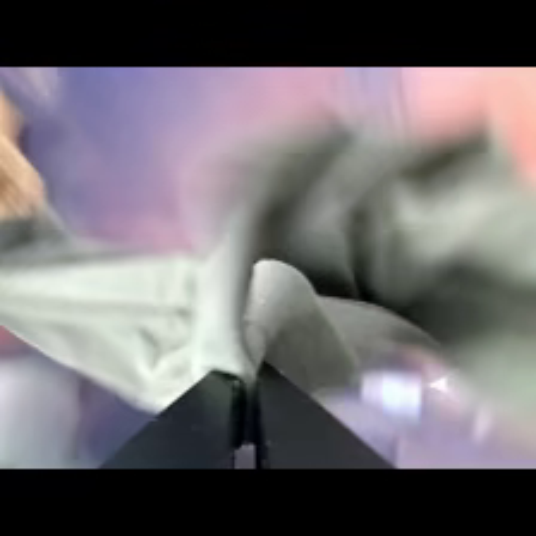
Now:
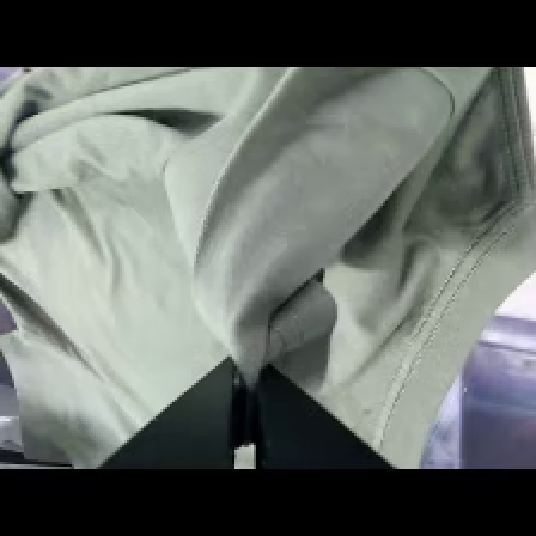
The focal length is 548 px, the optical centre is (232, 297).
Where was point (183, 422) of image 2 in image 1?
on the gripper
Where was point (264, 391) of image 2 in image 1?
on the gripper
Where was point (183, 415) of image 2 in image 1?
on the gripper
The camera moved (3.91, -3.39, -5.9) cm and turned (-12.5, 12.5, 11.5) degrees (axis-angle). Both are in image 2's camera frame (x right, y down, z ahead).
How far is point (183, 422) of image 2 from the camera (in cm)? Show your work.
Match in image 1: it moves with the camera, so can't triangulate
Depth ≈ 11.7 cm
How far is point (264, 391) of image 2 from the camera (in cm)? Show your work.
Match in image 1: it moves with the camera, so can't triangulate
Depth ≈ 13.7 cm
